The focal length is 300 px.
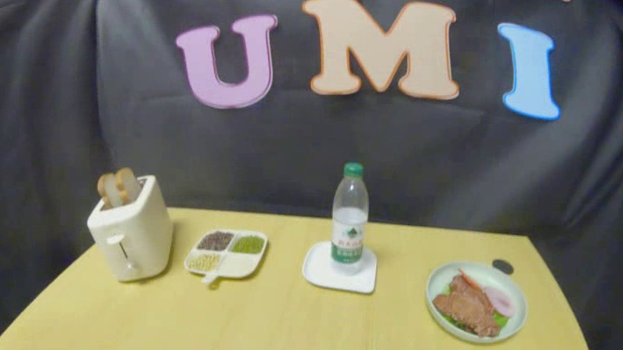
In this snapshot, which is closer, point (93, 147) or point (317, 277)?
point (317, 277)

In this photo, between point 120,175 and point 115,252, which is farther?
point 120,175

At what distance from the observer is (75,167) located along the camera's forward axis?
0.757 metres

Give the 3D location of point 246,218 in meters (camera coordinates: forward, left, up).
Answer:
(0.748, 0.169, -0.126)

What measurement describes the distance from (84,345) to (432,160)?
2.889 feet

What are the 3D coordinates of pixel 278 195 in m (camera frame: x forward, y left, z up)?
(0.806, 0.089, -0.064)

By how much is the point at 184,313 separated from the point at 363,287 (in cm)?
32.6

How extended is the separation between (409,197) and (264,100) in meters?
0.460

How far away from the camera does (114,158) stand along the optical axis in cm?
85.0

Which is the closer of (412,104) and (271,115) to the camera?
(412,104)

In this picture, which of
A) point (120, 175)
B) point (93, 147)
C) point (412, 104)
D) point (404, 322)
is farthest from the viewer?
point (93, 147)

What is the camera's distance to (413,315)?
417mm

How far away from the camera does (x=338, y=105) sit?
0.697m

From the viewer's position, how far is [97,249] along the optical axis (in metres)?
0.610

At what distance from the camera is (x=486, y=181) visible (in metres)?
0.684

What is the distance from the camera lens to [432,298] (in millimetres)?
439

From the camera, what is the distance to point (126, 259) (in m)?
0.475

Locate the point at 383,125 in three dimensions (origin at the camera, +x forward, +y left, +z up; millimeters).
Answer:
(695, -171, 143)

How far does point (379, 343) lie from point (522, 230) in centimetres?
62.4

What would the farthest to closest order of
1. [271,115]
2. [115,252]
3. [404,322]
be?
[271,115] → [115,252] → [404,322]

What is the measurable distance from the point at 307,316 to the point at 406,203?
452 millimetres

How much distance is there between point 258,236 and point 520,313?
0.578m

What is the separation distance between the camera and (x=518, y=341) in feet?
1.078
